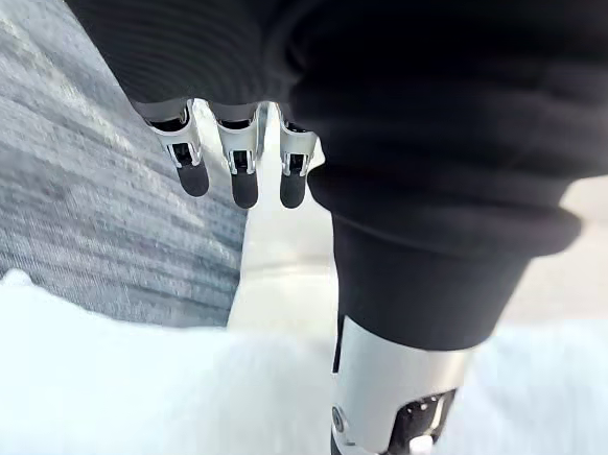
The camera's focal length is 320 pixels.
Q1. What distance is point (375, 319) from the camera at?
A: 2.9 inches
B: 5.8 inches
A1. A

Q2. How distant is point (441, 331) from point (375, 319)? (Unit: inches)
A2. 0.6 inches

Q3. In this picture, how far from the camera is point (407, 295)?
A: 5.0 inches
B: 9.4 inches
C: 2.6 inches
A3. C

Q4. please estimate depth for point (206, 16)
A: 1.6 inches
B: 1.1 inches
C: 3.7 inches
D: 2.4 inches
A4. D

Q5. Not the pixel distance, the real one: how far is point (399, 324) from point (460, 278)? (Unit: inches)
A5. 0.7 inches

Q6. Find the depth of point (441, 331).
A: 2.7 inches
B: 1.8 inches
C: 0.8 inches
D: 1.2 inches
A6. A

